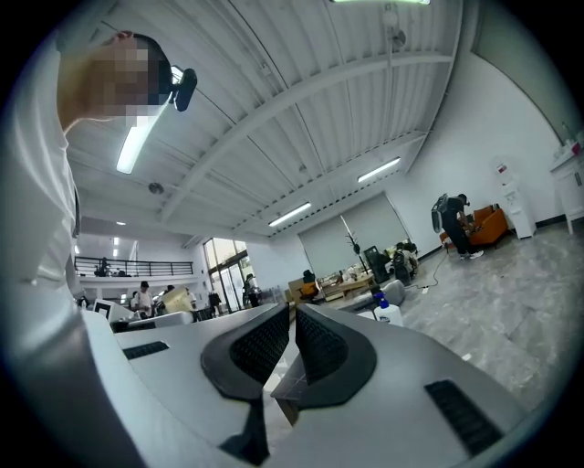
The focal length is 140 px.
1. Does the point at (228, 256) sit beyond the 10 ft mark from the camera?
yes
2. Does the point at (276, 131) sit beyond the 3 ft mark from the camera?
yes
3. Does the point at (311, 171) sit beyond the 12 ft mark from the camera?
no
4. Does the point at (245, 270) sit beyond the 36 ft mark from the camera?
no
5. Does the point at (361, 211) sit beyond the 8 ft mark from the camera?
yes
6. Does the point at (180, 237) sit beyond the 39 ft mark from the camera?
no
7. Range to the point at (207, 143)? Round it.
4 ft from the camera.
